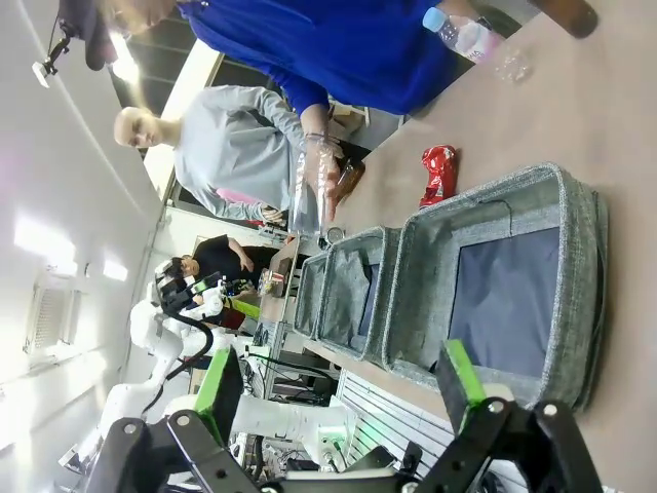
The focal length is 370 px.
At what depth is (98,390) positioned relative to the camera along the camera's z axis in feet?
11.614

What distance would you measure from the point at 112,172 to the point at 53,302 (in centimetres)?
155.2

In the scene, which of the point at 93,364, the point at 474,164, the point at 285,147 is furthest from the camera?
the point at 93,364

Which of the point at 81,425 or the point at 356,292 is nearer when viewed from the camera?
the point at 356,292

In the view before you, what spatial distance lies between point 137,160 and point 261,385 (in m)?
3.324

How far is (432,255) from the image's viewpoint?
21.18 inches

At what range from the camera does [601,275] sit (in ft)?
0.879

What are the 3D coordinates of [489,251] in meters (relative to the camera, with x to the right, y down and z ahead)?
(0.208, -0.004, 0.450)

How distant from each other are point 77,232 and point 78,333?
1.017m

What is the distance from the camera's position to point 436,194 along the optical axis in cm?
57.9

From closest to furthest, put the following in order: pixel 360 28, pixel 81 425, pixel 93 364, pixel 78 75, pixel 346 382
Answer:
pixel 360 28 → pixel 346 382 → pixel 78 75 → pixel 81 425 → pixel 93 364

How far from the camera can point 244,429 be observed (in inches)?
37.69

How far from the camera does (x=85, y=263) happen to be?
3040mm

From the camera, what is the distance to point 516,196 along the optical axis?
1.221 ft

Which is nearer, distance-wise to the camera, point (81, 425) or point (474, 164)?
point (474, 164)

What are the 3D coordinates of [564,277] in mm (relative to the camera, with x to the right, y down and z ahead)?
(181, 18, 244)

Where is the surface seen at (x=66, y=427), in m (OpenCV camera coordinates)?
(-2.557, 1.689, 2.649)

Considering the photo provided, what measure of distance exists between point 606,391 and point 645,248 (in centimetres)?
13.3

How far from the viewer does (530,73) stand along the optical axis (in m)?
0.435

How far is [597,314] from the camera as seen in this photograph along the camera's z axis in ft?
0.866

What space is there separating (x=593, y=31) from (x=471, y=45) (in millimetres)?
174

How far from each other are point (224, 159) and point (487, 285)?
1.043m

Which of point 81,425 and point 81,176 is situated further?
point 81,425
